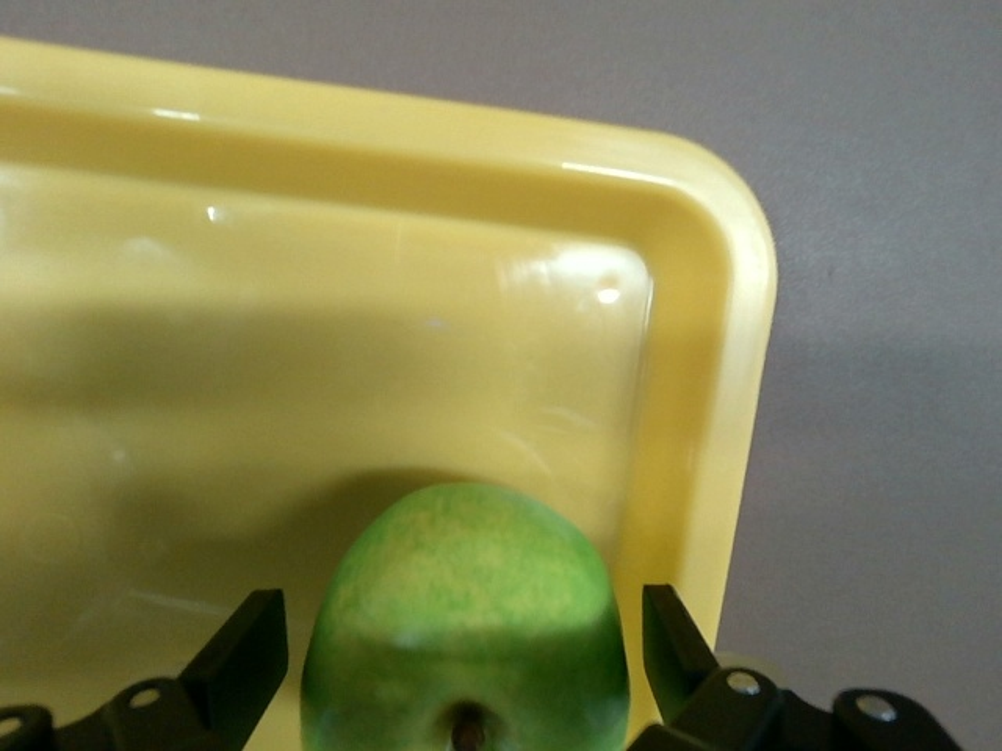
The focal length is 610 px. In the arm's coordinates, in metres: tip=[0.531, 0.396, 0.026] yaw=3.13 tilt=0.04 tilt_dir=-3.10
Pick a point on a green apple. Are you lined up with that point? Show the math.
Green apple: at (465, 581)
Where the gripper would land: (464, 598)
Error right in the picture: about 0.002 m
Error up in the picture: about 0.021 m
Picture right, in the arm's axes = (cos(yaw), sin(yaw)) = (cos(3.13), sin(3.13)) = (-1.000, 0.012)
Picture up, in the arm's axes = (-sin(yaw), cos(yaw)) = (-0.012, -1.000)
Move = error right * picture right + error up * picture up = 0.002 * (-1.000, 0.012) + 0.021 * (-0.012, -1.000) = (-0.002, -0.021) m
Target = tip + move = (0.531, 0.396) + (-0.002, -0.021) = (0.529, 0.375) m
Length of the move = sqrt((-0.002)^2 + (-0.021)^2) = 0.021 m
Lined up (within 0.02 m)? 0.021 >= 0.02, so no
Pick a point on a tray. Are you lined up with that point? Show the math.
Tray: at (313, 313)
Where the gripper would land: (464, 598)
Error right in the picture: about -0.042 m
Error up in the picture: about 0.077 m
Picture right, in the arm's axes = (cos(yaw), sin(yaw)) = (cos(3.13), sin(3.13)) = (-1.000, 0.012)
Picture up, in the arm's axes = (-sin(yaw), cos(yaw)) = (-0.012, -1.000)
Move = error right * picture right + error up * picture up = -0.042 * (-1.000, 0.012) + 0.077 * (-0.012, -1.000) = (0.041, -0.078) m
Target = tip + move = (0.531, 0.396) + (0.041, -0.078) = (0.572, 0.318) m
Length of the move = sqrt(0.041^2 + (-0.078)^2) = 0.088 m
Lined up (within 0.02 m)? 0.088 >= 0.02, so no
